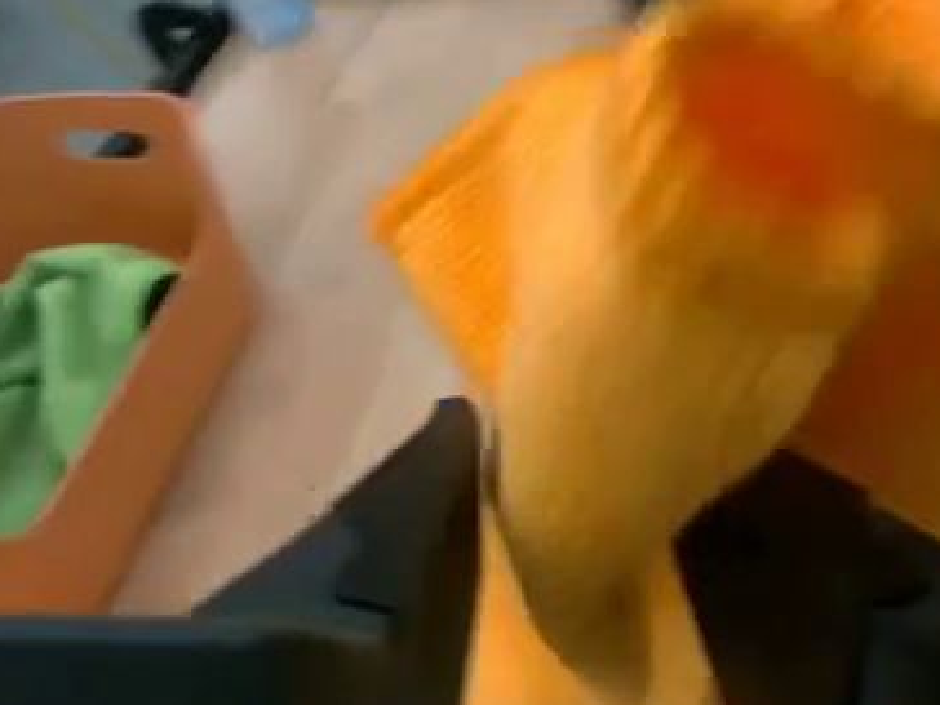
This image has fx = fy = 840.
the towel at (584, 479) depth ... 77 mm.
